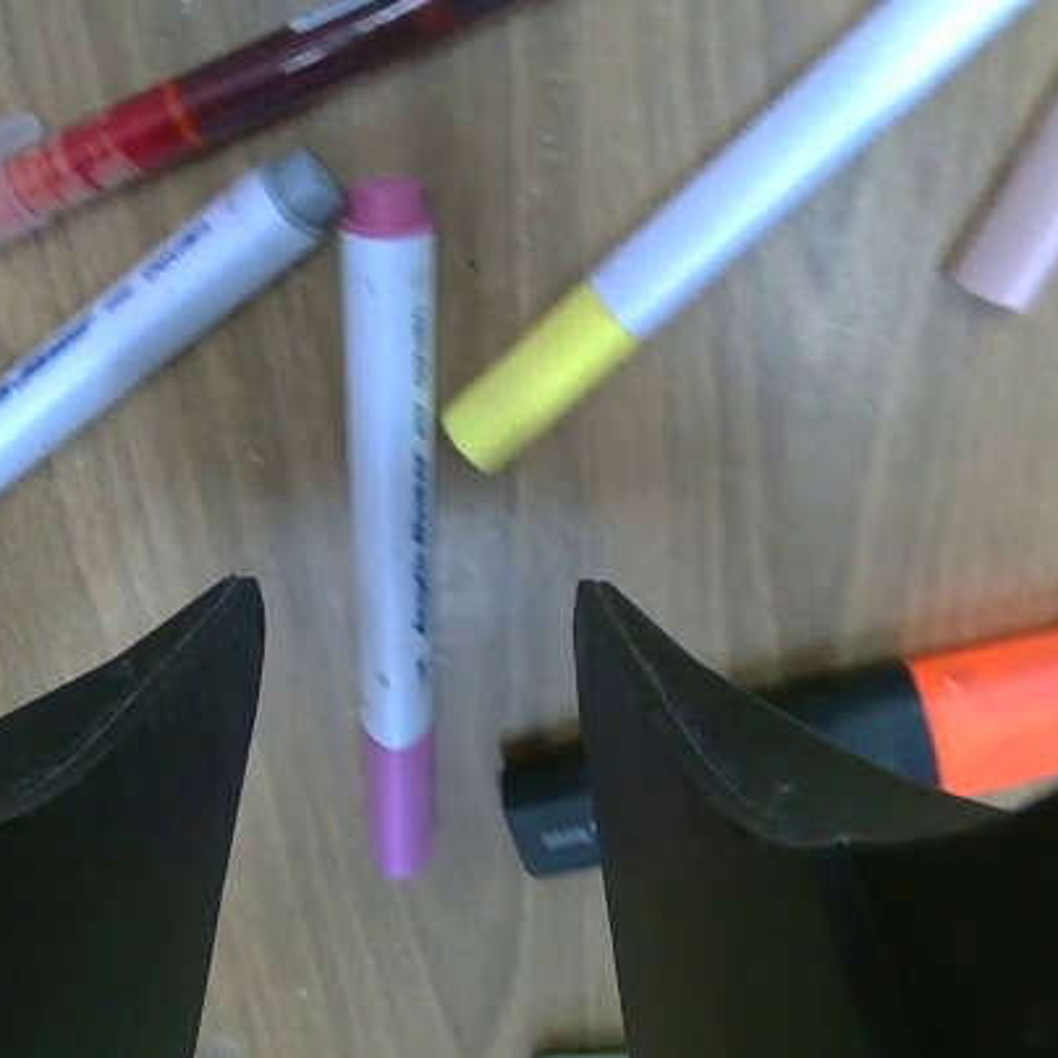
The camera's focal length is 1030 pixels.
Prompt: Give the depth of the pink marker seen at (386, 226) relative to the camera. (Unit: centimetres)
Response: approx. 14.1 cm

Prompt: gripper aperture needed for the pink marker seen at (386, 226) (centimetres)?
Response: approx. 1.2 cm

